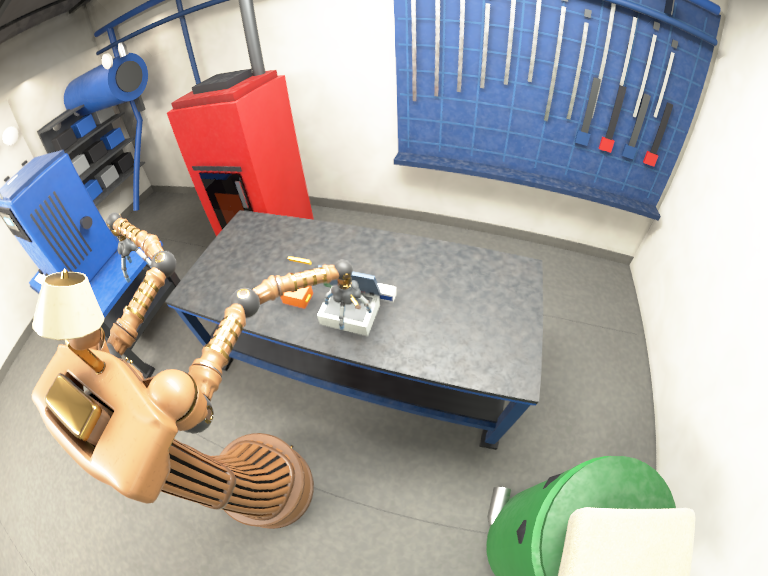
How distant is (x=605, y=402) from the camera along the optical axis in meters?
2.155

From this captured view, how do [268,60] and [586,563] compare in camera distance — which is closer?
[586,563]

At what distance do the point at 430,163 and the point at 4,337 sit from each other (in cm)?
539.6

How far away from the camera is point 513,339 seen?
5.330 ft

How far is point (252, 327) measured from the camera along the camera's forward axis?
5.707ft

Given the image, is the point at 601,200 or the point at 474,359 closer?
the point at 474,359

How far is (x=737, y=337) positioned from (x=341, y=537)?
272.7cm

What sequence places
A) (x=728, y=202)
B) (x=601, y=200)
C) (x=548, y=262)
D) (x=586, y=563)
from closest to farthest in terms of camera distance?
(x=586, y=563) < (x=728, y=202) < (x=601, y=200) < (x=548, y=262)

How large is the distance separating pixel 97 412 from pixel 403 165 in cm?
282.7

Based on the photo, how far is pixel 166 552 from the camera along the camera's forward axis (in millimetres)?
1524

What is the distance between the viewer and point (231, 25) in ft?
7.752

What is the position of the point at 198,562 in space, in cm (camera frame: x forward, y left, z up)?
(151.7, 122.5, -181.2)

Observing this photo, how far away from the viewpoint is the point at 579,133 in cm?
224.6

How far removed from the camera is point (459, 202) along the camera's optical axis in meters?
3.282

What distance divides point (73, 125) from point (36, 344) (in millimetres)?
2727

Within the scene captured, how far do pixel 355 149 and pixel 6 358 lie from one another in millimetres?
5061

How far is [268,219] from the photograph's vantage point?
7.715ft

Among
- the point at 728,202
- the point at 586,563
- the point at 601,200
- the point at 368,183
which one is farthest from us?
the point at 368,183

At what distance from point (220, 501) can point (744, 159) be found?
11.428 ft

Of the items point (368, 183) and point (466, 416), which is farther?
point (368, 183)

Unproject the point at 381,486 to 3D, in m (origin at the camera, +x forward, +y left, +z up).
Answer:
(1.926, 0.016, -1.256)

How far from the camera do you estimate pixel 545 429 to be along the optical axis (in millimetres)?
2088

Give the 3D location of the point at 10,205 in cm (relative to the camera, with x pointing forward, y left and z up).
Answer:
(128.1, 254.3, 56.2)
